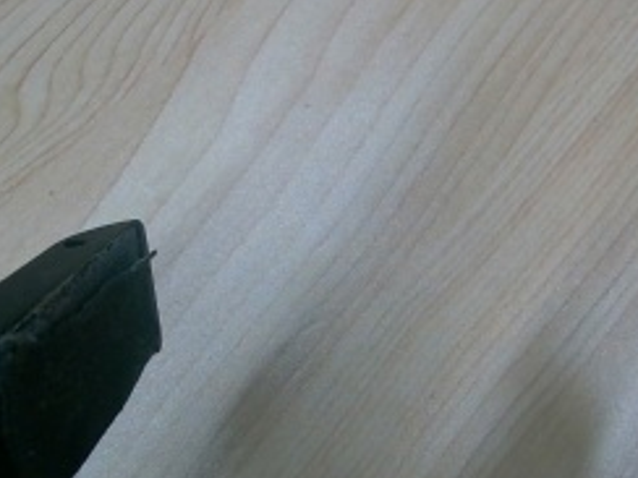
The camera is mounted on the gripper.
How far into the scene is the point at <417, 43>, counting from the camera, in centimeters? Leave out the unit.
15.2

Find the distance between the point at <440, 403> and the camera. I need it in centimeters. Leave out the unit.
11.4

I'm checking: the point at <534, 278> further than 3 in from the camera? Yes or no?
yes

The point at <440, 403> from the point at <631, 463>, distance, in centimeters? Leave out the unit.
4.0

